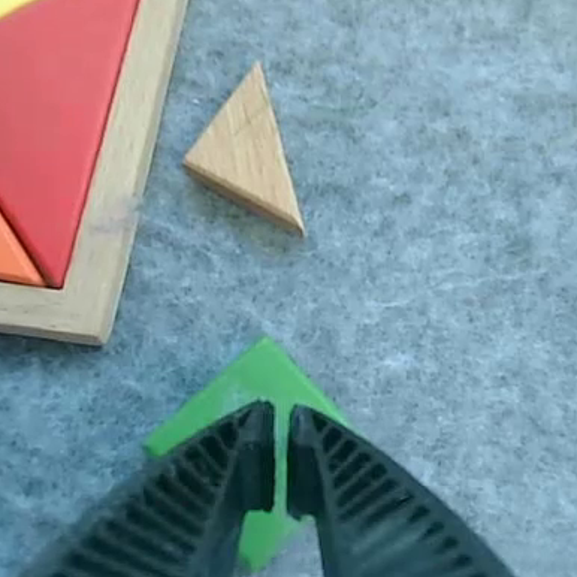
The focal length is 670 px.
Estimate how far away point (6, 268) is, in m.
0.147
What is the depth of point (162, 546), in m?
0.089
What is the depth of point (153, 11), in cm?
17.1
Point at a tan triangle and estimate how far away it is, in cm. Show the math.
Position in the image: (247, 153)
Endpoints: (189, 172), (282, 147)
Apparent size = sqrt((282 - 189)^2 + (172 - 147)^2) = 96 px
True size ≈ 2.3 cm
Distance from the camera = focal length * true size / apparent size = 670 * 2.3 / 96 = 16.1 cm
